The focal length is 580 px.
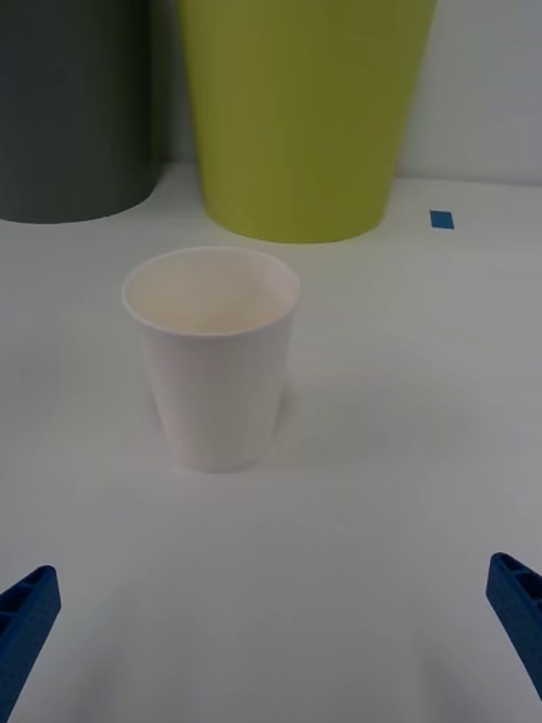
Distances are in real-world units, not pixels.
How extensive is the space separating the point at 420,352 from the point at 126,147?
296 millimetres

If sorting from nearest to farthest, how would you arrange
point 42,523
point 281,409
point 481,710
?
1. point 481,710
2. point 42,523
3. point 281,409

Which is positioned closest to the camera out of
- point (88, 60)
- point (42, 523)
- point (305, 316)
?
point (42, 523)

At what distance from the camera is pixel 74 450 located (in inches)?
10.79

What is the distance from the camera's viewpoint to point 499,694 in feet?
0.607

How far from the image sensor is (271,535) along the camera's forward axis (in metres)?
0.237

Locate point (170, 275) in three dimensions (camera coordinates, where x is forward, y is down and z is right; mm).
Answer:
(252, -36, -43)

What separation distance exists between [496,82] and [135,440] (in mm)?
472

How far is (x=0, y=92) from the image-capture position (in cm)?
41.3

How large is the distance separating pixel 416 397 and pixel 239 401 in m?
0.120

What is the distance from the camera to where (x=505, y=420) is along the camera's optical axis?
0.299m

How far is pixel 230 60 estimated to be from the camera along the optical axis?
1.293 feet

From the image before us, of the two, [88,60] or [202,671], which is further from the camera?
[88,60]

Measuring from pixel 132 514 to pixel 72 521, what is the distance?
0.082 ft

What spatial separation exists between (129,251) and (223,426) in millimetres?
247

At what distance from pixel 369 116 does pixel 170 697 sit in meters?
0.379

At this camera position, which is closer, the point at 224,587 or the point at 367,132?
the point at 224,587

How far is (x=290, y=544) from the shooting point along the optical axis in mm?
233

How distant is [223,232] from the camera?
1.573 ft

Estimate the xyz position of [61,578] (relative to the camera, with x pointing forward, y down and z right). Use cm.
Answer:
(21.7, 8.3, -8.1)

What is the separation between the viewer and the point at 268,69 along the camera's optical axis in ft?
1.272

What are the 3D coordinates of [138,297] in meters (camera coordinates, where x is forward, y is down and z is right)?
(0.236, -0.025, -0.053)

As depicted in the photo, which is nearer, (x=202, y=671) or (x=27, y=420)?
(x=202, y=671)
